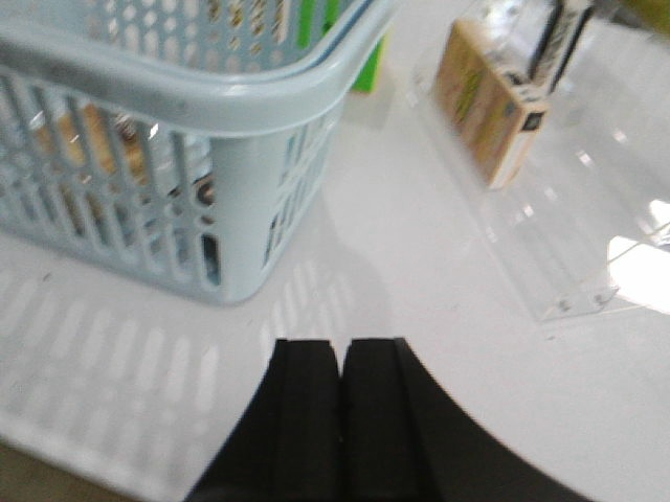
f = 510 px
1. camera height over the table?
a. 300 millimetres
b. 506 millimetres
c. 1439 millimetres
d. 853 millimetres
a
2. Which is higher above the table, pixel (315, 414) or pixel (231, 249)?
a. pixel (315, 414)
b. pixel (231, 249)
a
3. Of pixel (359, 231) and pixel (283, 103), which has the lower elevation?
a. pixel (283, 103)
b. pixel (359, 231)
b
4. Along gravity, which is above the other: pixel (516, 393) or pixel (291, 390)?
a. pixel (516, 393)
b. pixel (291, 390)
b
